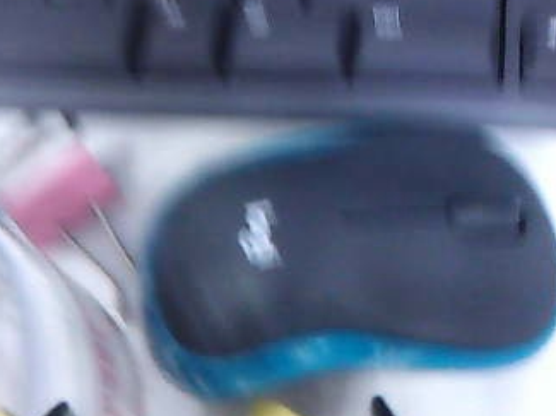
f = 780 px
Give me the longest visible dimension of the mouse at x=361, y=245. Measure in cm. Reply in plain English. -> I'd put the mouse at x=361, y=245 at 9.2 cm.
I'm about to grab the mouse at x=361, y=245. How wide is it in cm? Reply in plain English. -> Close to 5.4 cm.
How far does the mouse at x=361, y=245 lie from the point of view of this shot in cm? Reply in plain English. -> The camera is 15.9 cm from the mouse at x=361, y=245.
